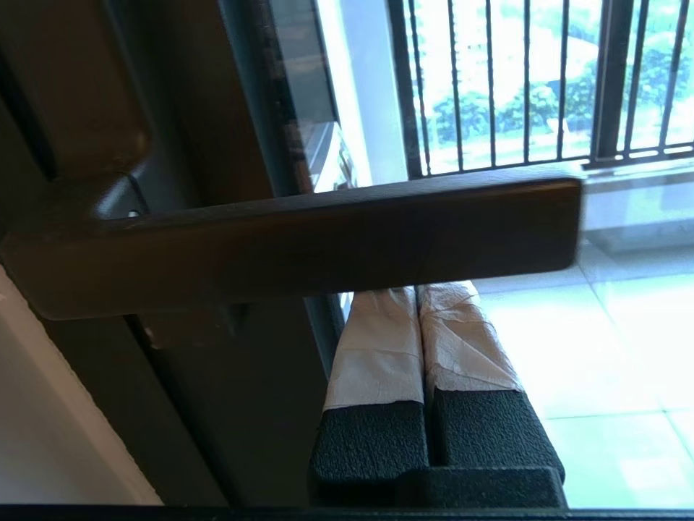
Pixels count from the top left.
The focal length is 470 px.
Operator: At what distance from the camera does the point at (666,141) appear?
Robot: 1.83 meters.
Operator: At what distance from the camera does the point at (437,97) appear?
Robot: 1.87 meters.
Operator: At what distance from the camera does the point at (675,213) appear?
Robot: 1.82 meters.
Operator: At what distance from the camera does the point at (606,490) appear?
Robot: 1.06 meters.
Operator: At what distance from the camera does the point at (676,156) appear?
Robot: 1.84 meters.
